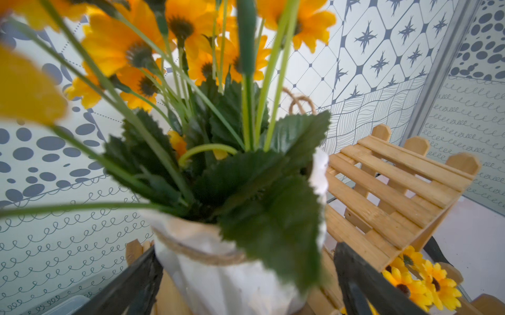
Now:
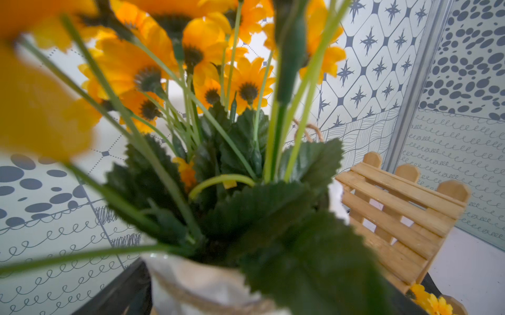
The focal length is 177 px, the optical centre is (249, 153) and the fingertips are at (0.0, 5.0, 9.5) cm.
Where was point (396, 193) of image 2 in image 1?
[402, 166]
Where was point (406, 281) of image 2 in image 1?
[398, 246]
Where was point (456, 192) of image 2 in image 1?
[466, 164]
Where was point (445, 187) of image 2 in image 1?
[455, 159]
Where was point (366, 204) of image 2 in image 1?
[370, 177]
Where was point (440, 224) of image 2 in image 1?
[442, 196]
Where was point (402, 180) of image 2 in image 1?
[410, 153]
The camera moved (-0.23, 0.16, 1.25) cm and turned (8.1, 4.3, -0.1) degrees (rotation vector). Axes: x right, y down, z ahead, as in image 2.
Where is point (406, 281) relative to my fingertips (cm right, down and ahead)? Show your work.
Match in image 1: (398, 246)
Lens distortion: small
Without the rotation = (398, 246) rotated by (-8.1, -4.3, 0.1) degrees = (388, 274)
Disparity in x = 388 - 406 = -18 px
Pixels from centre = 388 - 249 = 139 px
Depth = (focal length × move right - pixels from centre × move ahead) / disparity = (177 × (-0.23) - 139 × 1.25) / (-18) = (-40.71 - 173.75) / (-18) = -214.46 / (-18) = 11.9 cm
Right of the camera ≈ 10.6 cm
Down from the camera ≈ 8.1 cm
From the fingertips = (right, down, depth) - fingertips = (10.6, 8.1, 11.9) - (0.0, 5.0, 9.5) = (10.6, 3.1, 2.4) cm
Between the fingers? no
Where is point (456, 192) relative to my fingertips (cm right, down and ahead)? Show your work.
Match in image 1: (466, 164)
Lens distortion: small
Without the rotation = (466, 164) rotated by (-8.1, -4.3, 0.1) degrees = (439, 188)
Disparity in x = 439 - 456 = -17 px
Pixels from centre = 439 - 249 = 190 px
Depth = (focal length × move right - pixels from centre × move ahead) / disparity = (177 × (-0.23) - 190 × 1.25) / (-17) = (-40.71 - 237.5) / (-17) = -278.21 / (-17) = 16.4 cm
Right of the camera ≈ 19.3 cm
Down from the camera ≈ 3.4 cm
From the fingertips = (right, down, depth) - fingertips = (19.3, 3.4, 16.4) - (0.0, 5.0, 9.5) = (19.3, -1.6, 6.9) cm
Between the fingers? no
